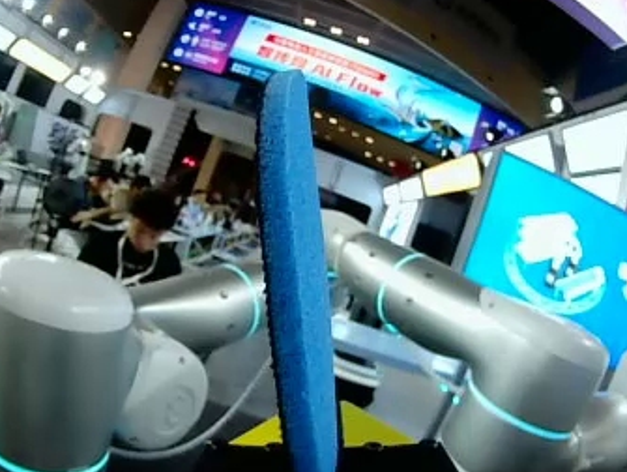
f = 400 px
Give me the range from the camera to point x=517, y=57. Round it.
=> Roughly 492 centimetres
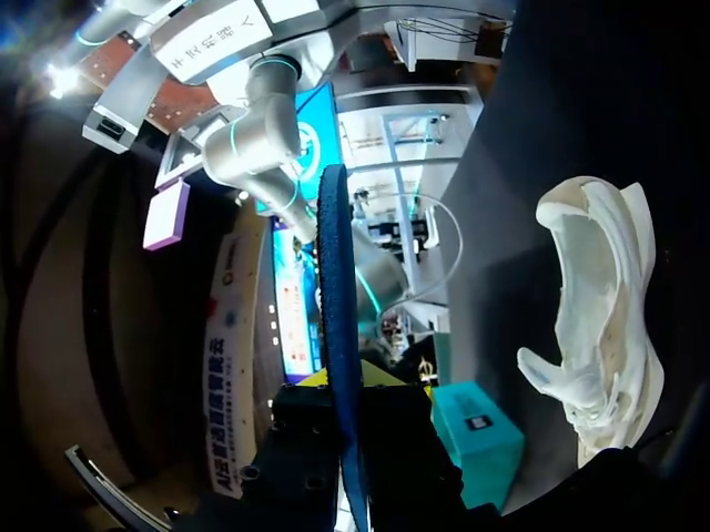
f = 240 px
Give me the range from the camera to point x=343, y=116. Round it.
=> Roughly 170 centimetres
